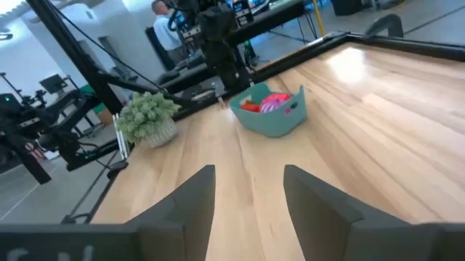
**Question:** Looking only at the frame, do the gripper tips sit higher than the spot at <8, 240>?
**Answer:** Yes.

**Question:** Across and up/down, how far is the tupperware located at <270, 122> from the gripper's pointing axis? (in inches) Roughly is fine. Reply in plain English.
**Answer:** To center the tupperware located at <270, 122> on the tool axis, the gripper moves 2 in right and 3 in down.

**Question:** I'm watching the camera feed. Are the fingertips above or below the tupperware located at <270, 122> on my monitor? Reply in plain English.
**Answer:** In the photo, the fingertips are below the tupperware located at <270, 122>.

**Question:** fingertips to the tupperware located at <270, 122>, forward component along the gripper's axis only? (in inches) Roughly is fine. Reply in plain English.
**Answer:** Ignoring sideways offset, the tupperware located at <270, 122> is ahead of the fingertips along the gripper's axis by 11 in.

